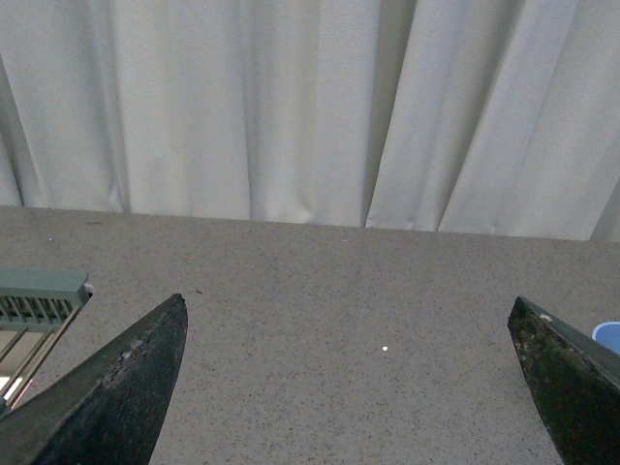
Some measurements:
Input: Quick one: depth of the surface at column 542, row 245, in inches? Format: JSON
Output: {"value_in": 25.6}
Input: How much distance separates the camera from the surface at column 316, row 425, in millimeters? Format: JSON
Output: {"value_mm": 363}
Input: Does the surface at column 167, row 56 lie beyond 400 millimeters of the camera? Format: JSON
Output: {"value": true}
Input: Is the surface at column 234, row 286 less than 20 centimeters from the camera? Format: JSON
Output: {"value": false}
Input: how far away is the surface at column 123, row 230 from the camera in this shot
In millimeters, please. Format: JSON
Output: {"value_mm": 611}
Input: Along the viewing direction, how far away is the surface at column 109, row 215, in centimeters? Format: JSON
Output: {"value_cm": 64.3}
